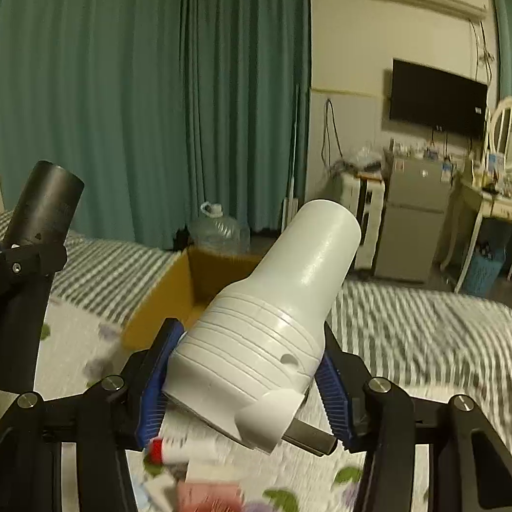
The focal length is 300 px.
the white flask, width
A. 10.1 cm
B. 16.5 cm
C. 6.2 cm
D. 3.8 cm
D
Which one is farther, camera-wise: the white flask or the red-capped tube?
A. the white flask
B. the red-capped tube
B
Measure the red-capped tube @ (183, 450) to the white flask @ (281, 311), straight line.
A. 66.5 cm
B. 13.9 cm
C. 145.7 cm
D. 30.4 cm
D
